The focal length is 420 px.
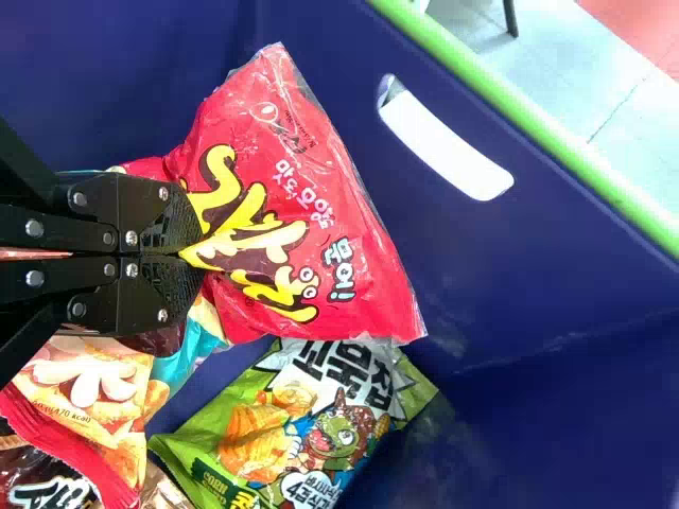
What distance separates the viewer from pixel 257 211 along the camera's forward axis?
0.679 feet

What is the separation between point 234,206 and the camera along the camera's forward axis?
207mm
